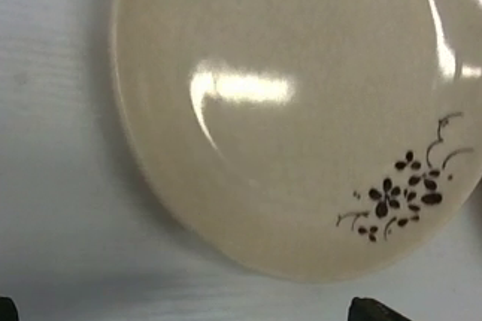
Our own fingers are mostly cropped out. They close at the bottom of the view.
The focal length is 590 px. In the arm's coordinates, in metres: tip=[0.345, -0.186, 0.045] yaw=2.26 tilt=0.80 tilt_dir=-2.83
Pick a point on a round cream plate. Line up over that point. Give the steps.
Round cream plate: pixel (315, 30)
Going straight down, the gripper lands at: (134, 275)
Error right in the picture ≈ 0.065 m
Error up in the picture ≈ 0.082 m
Picture right, in the arm's axes = (cos(yaw), sin(yaw)) = (cos(2.26), sin(2.26)) = (-0.636, 0.772)
Picture up, in the arm's axes = (-sin(yaw), cos(yaw)) = (-0.772, -0.636)
Move = error right * picture right + error up * picture up = 0.065 * (-0.636, 0.772) + 0.082 * (-0.772, -0.636) = (-0.105, -0.002) m
Target = tip + move = (0.345, -0.186) + (-0.105, -0.002) = (0.240, -0.188) m
Length of the move = sqrt((-0.105)^2 + (-0.002)^2) = 0.105 m
Lined up already (within 0.02 m)? 0.105 >= 0.02, so no
